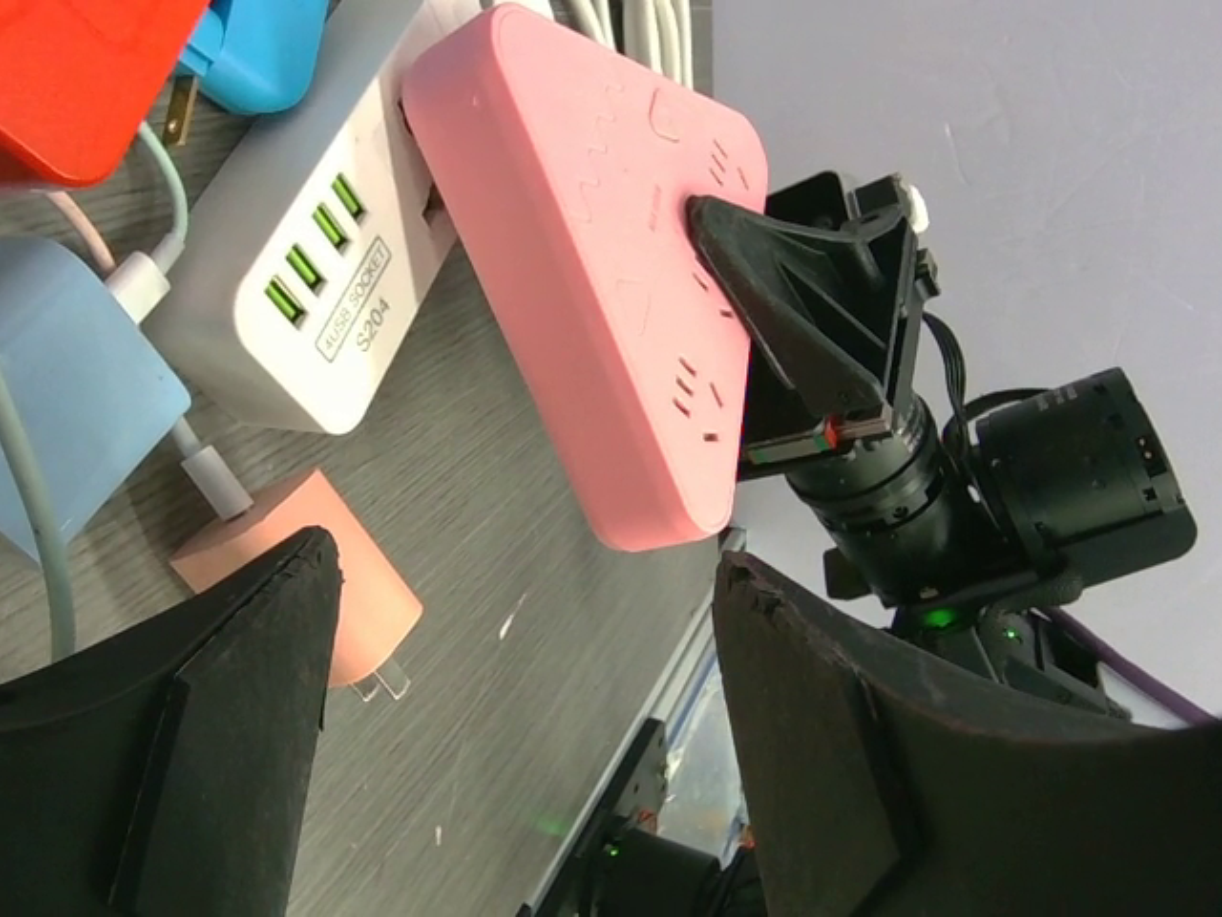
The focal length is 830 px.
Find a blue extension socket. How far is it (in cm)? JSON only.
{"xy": [98, 392], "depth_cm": 14.6}
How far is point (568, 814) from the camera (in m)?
0.43
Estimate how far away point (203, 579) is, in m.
0.18
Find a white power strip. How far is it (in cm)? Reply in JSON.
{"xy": [323, 237], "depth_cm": 18.3}
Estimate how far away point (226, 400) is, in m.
0.19
